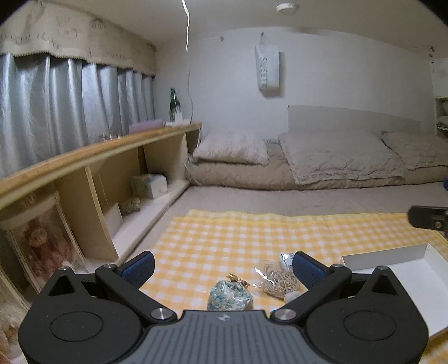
Q: Seen from the camera, which is farther off, the blue-white floral pouch at column 230, row 297 or the tissue box at column 150, row 185?
A: tissue box
Q: Tell me the width of the tissue box at column 150, row 185 in the real world. Report lengths in millimeters. No need to be exact. Leave out the unit.
A: 117
Q: From the camera's point of view, which is nearer: the green bottle at column 174, row 105 or the yellow checked cloth at column 238, row 232?
A: yellow checked cloth
